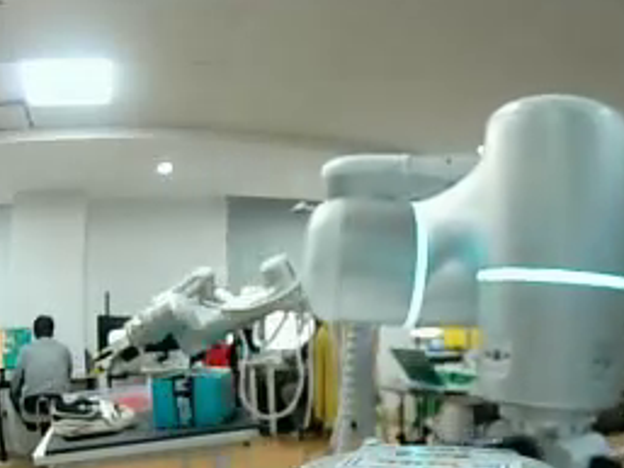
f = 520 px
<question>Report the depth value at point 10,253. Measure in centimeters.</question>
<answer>It's about 431.6 cm away.</answer>
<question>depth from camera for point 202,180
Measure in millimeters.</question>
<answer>Around 4977 mm.</answer>
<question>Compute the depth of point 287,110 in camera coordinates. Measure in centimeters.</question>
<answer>Looks like 383.1 cm.</answer>
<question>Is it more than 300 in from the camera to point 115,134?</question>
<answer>No.</answer>
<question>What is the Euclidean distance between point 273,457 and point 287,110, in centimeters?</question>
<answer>Just about 266.1 cm.</answer>
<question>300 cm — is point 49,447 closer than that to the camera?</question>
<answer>Yes.</answer>
